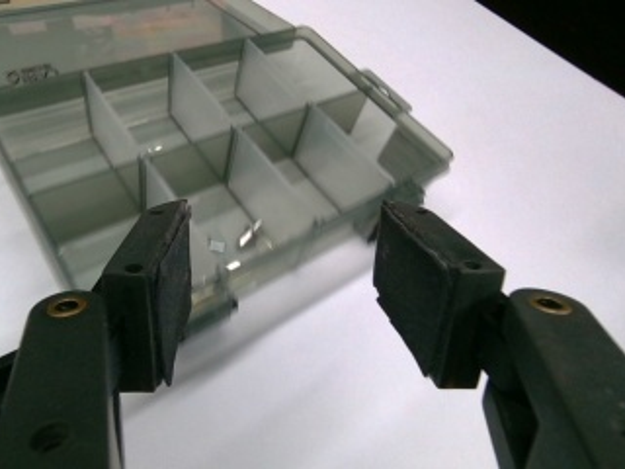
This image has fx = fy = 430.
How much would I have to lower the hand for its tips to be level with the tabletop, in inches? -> 3.4 inches
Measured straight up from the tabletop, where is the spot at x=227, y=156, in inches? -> 0.9 inches
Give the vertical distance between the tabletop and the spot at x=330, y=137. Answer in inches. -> 1.4 inches
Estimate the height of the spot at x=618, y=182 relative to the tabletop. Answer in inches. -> 0.0 inches
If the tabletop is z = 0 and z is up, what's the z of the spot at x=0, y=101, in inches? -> 1.4 inches
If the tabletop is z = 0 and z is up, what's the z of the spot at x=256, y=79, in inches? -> 1.0 inches
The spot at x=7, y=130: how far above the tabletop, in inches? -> 0.7 inches
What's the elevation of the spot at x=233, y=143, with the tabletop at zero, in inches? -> 1.3 inches
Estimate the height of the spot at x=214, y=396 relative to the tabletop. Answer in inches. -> 0.0 inches
